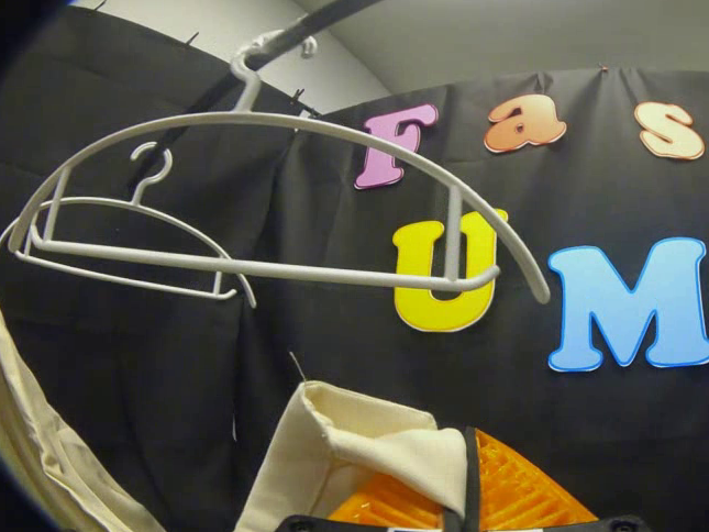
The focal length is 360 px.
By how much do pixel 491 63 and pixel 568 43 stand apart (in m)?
0.62

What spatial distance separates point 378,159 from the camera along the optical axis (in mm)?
1064

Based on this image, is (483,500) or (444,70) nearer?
(483,500)

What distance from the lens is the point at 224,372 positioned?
96.0 cm

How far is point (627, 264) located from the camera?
52.5 centimetres

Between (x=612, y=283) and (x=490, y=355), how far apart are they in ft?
0.96

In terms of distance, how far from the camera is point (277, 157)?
128.9 cm

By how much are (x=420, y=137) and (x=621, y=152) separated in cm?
59.4

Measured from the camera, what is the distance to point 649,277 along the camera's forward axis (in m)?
0.48

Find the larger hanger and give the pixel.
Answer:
(275, 208)

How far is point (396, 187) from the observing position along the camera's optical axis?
986 millimetres

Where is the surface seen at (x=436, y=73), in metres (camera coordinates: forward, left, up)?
(2.378, -0.521, 1.755)

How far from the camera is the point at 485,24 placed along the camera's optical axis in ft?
5.74

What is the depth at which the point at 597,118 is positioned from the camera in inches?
26.47

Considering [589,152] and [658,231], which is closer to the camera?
[658,231]

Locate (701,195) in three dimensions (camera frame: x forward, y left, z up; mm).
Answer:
(450, -697, 190)

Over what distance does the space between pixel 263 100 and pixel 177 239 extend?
757 mm
